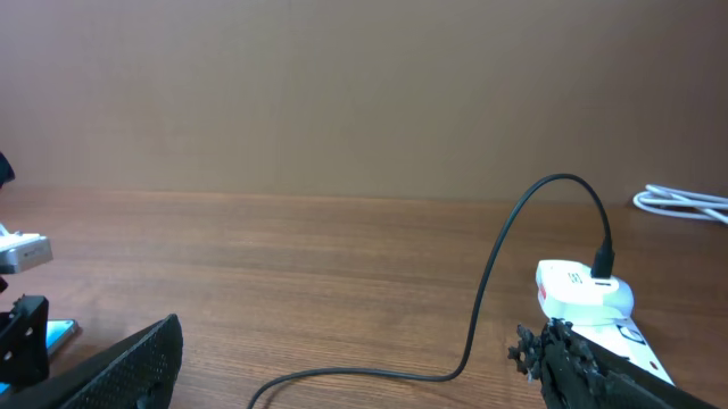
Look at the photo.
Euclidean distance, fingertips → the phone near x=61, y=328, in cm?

40.7 cm

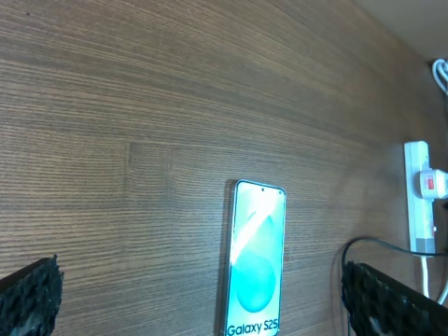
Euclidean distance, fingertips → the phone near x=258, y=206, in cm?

20.3 cm

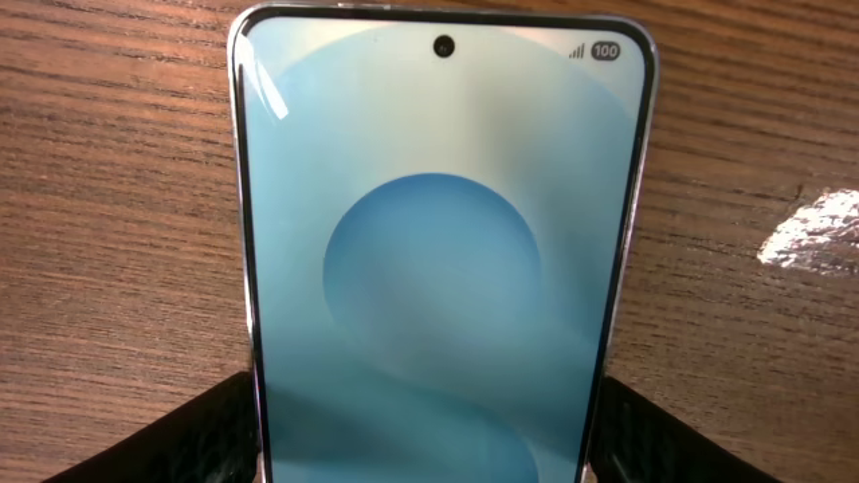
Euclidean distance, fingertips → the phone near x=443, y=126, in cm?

5.8 cm

